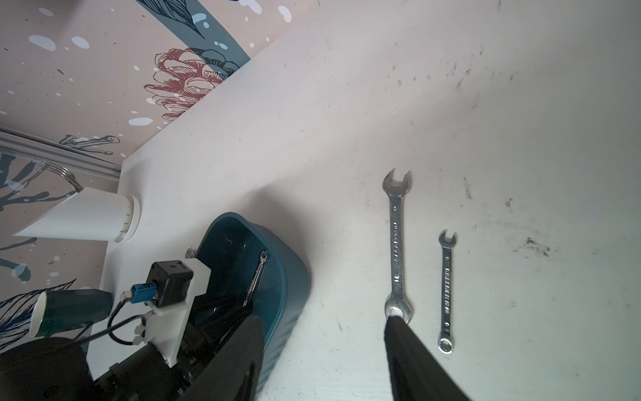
Q: What is the forward (approach-axis) distance from the jaw tips to the small wrench at column 446, row 347 (centimeters)?
A: Roughly 6.3 centimetres.
Q: Which vertical adjustment, up or down in the camera picture, aims the jaws straight at the small wrench at column 446, row 347?
A: Down.
Q: How far to the side of the end effector does the small wrench at column 446, row 347 lie (centimeters)?
A: Right: 11.0 centimetres.
